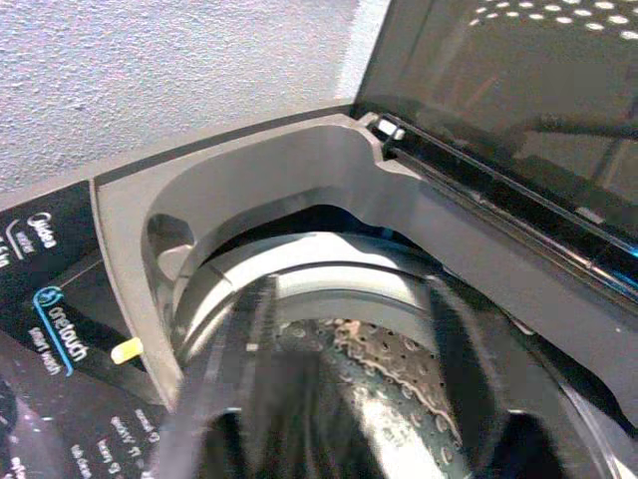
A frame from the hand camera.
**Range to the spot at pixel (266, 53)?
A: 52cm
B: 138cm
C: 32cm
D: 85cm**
A

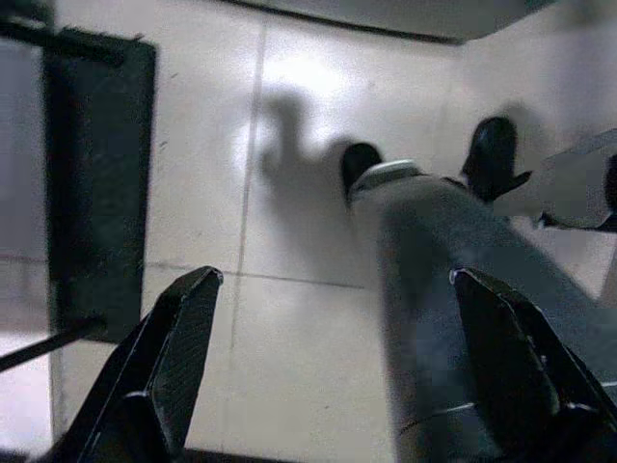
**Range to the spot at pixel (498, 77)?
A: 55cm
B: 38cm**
A

